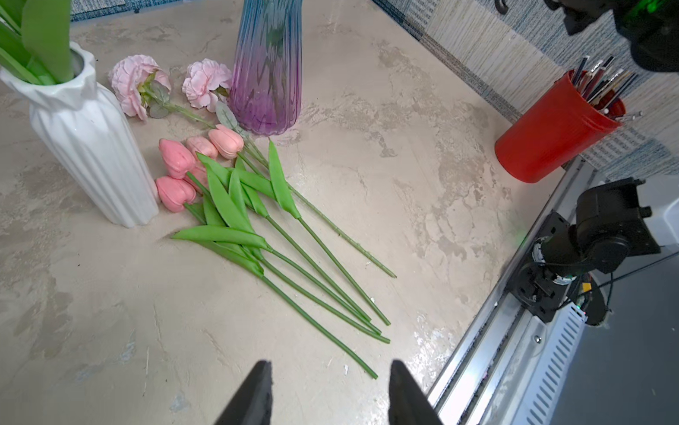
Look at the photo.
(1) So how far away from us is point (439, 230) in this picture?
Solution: 452mm
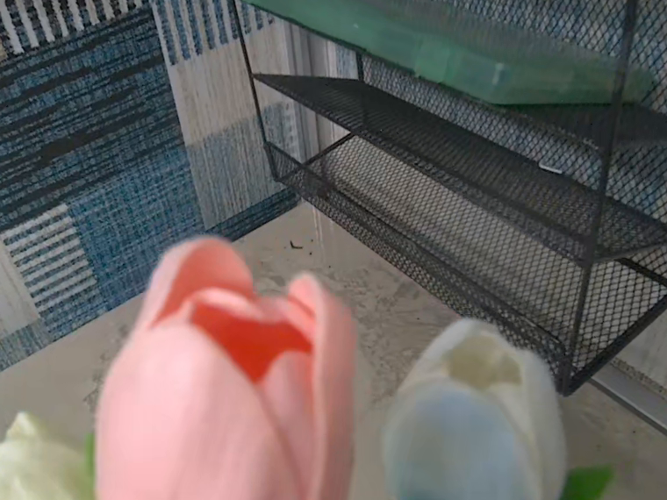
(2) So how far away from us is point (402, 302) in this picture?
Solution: 577mm
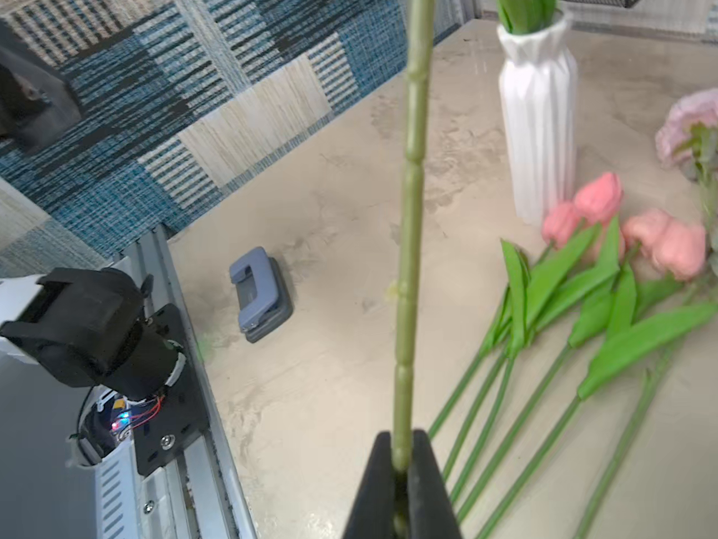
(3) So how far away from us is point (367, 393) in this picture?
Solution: 349mm
